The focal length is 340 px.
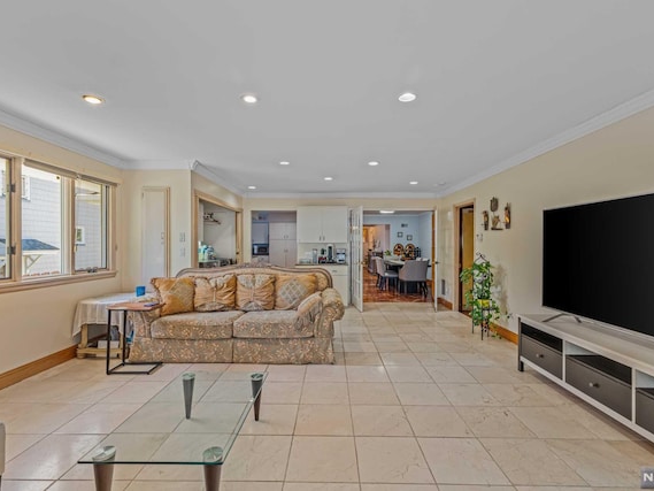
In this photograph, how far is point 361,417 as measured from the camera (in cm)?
243

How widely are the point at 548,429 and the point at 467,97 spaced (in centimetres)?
240

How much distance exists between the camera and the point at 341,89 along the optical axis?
2.38 m

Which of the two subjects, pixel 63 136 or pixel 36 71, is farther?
pixel 63 136

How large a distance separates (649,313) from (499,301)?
2.51 meters

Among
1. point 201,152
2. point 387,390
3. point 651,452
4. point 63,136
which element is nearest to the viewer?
point 651,452

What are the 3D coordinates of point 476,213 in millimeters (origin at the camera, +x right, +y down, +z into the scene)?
(2414, -521, 5418)

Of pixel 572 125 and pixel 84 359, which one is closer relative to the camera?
pixel 572 125

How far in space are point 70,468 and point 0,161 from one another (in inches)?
105

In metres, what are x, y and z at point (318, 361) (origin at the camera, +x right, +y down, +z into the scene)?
(-0.08, 1.22, 3.52)

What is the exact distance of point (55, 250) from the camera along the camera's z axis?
357 centimetres

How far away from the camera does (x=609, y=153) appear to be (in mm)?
2783

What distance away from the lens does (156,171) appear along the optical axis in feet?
14.6

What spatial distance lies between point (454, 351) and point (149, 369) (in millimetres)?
3335

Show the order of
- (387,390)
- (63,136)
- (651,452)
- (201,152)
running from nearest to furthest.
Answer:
1. (651,452)
2. (387,390)
3. (63,136)
4. (201,152)

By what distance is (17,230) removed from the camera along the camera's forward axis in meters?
3.05

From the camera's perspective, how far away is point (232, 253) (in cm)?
709

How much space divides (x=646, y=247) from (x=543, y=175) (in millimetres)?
1679

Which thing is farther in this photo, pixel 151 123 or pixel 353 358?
pixel 353 358

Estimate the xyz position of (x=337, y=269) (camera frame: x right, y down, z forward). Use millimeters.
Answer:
(215, 500, 6954)

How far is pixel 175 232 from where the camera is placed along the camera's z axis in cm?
447

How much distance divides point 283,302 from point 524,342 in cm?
257

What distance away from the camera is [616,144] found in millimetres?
2717
